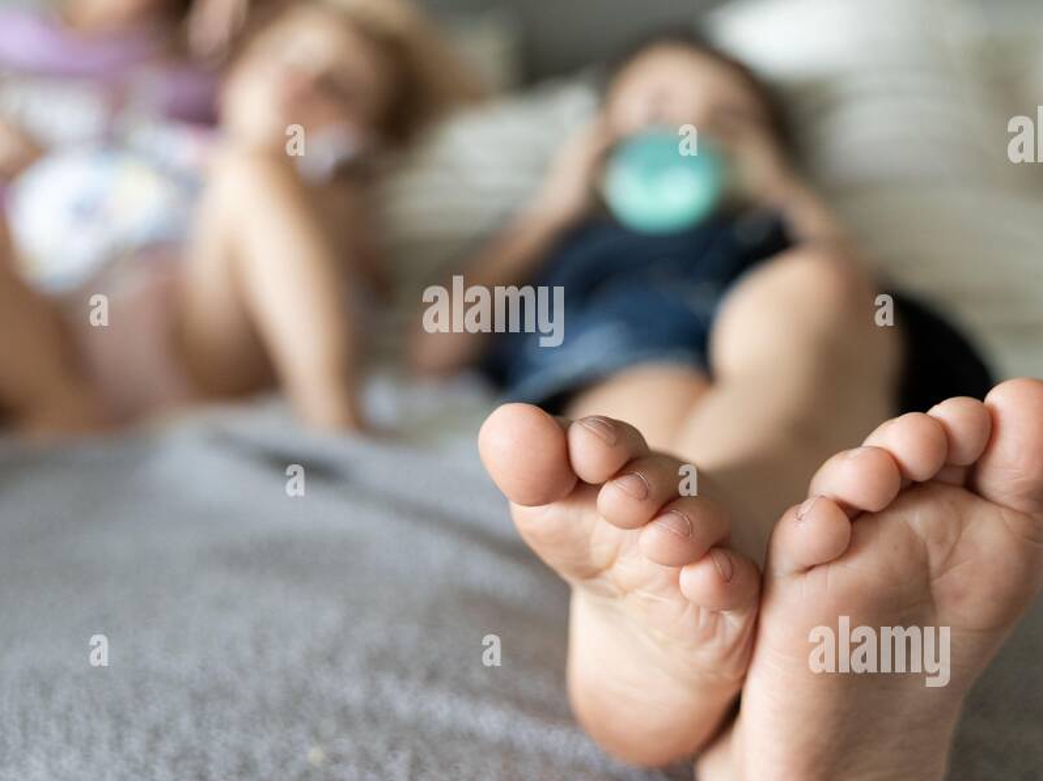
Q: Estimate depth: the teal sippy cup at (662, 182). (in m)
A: 1.351 meters, roughly.
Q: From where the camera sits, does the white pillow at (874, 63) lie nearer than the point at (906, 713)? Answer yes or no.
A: No.
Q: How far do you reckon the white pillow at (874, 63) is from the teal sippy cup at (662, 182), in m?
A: roughly 0.339 meters
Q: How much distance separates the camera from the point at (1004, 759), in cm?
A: Looks like 82.9 centimeters.
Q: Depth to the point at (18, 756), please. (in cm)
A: Roughly 82.4 centimeters from the viewpoint.
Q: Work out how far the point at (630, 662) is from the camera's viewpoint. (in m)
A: About 0.781 meters from the camera.
